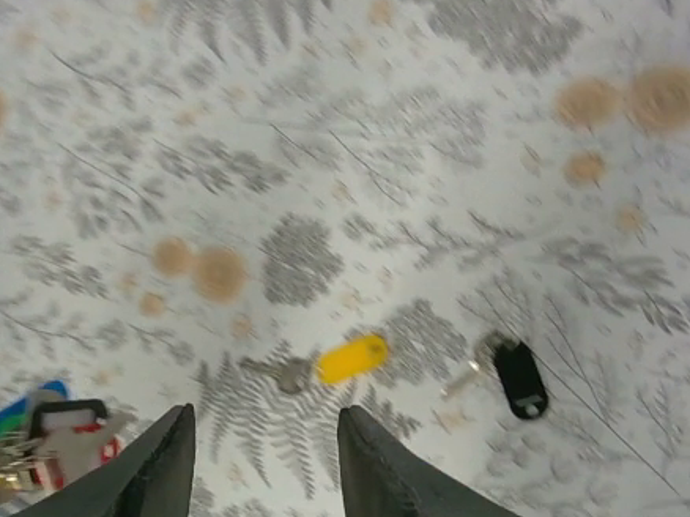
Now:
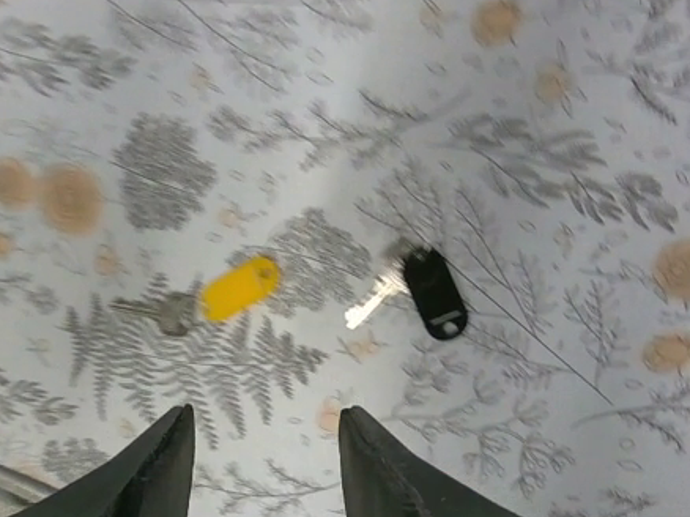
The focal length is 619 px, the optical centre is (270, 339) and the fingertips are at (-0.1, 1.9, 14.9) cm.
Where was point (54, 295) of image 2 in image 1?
[191, 350]
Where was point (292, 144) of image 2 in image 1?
[409, 247]
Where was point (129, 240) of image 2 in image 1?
[263, 311]
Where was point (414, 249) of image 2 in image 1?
[505, 341]
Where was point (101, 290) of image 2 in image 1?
[232, 350]
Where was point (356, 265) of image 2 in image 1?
[454, 349]
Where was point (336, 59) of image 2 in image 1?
[452, 186]
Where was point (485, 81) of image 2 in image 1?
[573, 212]
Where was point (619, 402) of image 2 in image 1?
[685, 493]
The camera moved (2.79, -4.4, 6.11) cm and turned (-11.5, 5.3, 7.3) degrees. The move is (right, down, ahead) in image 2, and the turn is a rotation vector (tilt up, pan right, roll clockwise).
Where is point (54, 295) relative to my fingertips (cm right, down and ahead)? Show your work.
Match in image 1: (191, 350)
Lens distortion: small
Corrected for the turn = (191, 350) rotated by (11.5, -5.3, -7.3) degrees = (124, 238)
Disparity in x = 124 - 54 = 70 px
Pixels from centre = 124 - 270 = -146 px
Depth = (focal length * move right - pixels from centre * move ahead) / disparity = (619 * 2.79 - (-146) * 6.11) / 70 = (1727.01 - (-892.06)) / 70 = 2619.07 / 70 = 37.4 cm
Right of the camera = (x - centre x) * depth / focal length = (54 - 270) * 37.4 / 619 = -13.1 cm
Down from the camera = (y - centre y) * depth / focal length = (295 - 339) * 37.4 / 619 = -2.7 cm
From the fingertips = (right, down, depth) - fingertips = (-13.1, -2.7, 37.4) - (-0.1, 1.9, 14.9) = (-13.0, -4.6, 22.5) cm
Would closing now pinch that exact spot? no
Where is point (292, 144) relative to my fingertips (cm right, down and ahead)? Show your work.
Match in image 1: (409, 247)
Lens distortion: small
Corrected for the turn = (409, 247) rotated by (11.5, -5.3, -7.3) degrees = (334, 103)
Disparity in x = 334 - 292 = 42 px
Pixels from centre = 334 - 270 = 64 px
Depth = (focal length * move right - pixels from centre * move ahead) / disparity = (619 * 2.79 - 64 * 6.11) / 42 = (1727.01 - 391.04) / 42 = 1335.97 / 42 = 31.8 cm
Right of the camera = (x - centre x) * depth / focal length = (292 - 270) * 31.8 / 619 = 1.1 cm
Down from the camera = (y - centre y) * depth / focal length = (144 - 339) * 31.8 / 619 = -10.0 cm
From the fingertips = (right, down, depth) - fingertips = (1.1, -10.0, 31.8) - (-0.1, 1.9, 14.9) = (1.2, -11.9, 16.9) cm
Would closing now pinch that exact spot? no
